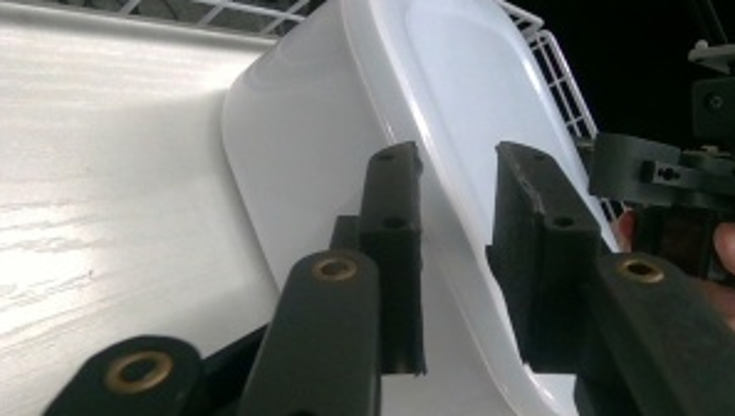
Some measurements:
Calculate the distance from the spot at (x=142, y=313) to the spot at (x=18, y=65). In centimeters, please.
15.3 cm.
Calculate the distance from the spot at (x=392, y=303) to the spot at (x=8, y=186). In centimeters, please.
27.8 cm.
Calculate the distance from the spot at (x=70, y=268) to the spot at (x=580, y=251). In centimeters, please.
29.1 cm.
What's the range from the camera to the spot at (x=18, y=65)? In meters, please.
0.316 m.
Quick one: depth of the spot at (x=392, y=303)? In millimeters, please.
85 mm.
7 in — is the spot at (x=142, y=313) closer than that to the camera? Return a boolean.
False
